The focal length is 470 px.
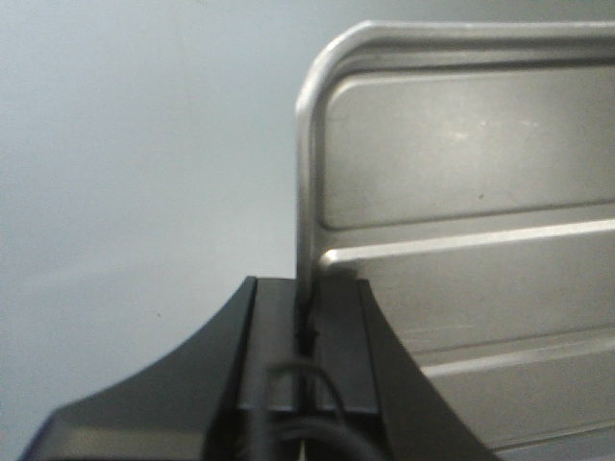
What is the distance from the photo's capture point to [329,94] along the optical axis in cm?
11.2

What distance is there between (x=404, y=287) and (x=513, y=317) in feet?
0.133

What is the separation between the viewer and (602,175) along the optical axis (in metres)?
0.137

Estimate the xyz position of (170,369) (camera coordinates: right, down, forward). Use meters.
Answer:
(-0.020, 0.026, 0.077)

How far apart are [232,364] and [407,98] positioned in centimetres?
7.6

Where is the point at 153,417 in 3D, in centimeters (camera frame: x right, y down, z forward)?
(-1.9, 2.7, 6.3)

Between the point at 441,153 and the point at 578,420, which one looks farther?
the point at 578,420

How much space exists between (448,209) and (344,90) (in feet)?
0.151

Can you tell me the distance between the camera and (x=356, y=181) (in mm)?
122

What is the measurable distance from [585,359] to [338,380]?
0.119 meters

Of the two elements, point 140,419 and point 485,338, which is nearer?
point 140,419

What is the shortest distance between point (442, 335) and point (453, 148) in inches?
2.28

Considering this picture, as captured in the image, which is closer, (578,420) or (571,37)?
(571,37)

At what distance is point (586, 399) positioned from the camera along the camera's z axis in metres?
0.163

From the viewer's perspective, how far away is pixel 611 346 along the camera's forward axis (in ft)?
0.515

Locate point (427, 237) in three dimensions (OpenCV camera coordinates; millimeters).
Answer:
(37, 7, 132)

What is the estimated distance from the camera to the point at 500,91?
12.4 cm

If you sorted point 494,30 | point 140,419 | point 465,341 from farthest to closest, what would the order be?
point 465,341 > point 494,30 > point 140,419

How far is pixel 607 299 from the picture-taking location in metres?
0.150

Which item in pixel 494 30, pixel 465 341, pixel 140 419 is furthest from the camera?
pixel 465 341

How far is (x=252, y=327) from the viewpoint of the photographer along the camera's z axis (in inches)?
3.93

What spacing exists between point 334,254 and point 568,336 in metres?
0.087

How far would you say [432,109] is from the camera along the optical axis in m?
0.121
